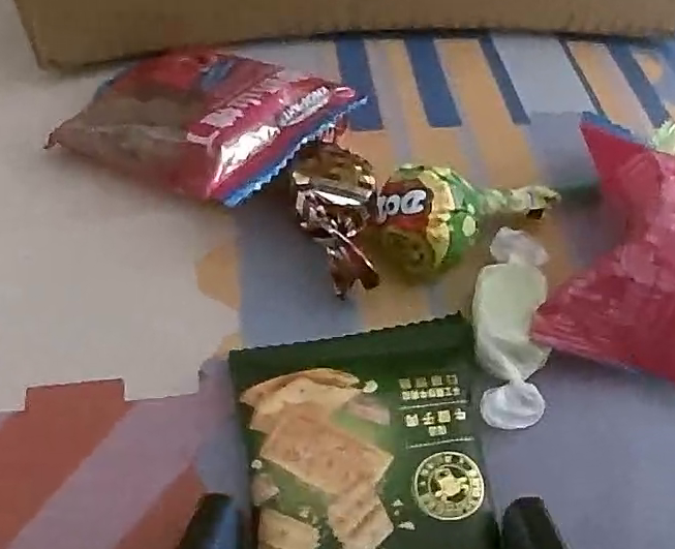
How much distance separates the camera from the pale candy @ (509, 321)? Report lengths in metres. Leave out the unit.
0.134
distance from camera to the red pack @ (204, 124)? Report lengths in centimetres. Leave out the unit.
14.8
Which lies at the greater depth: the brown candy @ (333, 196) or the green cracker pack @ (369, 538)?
brown candy
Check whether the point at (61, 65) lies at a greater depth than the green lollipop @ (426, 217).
yes
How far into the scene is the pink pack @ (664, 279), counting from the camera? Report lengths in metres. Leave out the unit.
0.122
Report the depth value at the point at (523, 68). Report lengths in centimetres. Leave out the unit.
19.8
